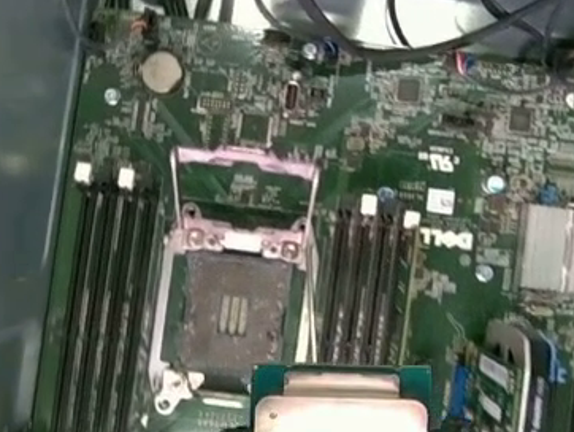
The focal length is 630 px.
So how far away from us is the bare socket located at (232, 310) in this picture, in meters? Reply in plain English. The bare socket located at (232, 310) lies at roughly 0.310 m from the camera.
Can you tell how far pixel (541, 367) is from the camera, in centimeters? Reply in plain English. The camera sees pixel (541, 367) at a depth of 24.4 cm.
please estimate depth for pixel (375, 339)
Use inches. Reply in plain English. Along the camera's viewing axis, pixel (375, 339) is 12.2 in out.
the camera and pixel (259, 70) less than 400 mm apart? yes
